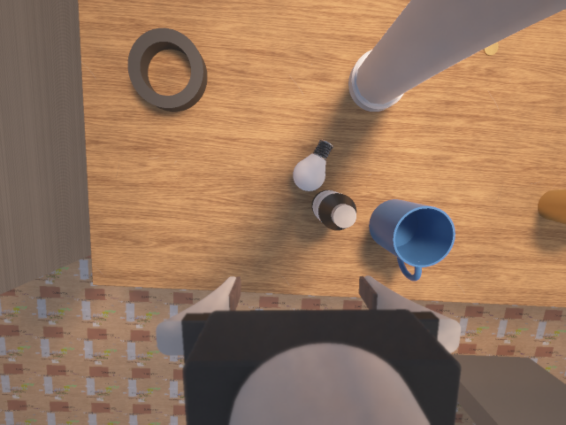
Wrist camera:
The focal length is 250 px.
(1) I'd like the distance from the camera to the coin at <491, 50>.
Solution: It's 40.8 cm away.
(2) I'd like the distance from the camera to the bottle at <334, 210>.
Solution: It's 32.7 cm away.
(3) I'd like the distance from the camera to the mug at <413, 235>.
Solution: It's 45.0 cm away.
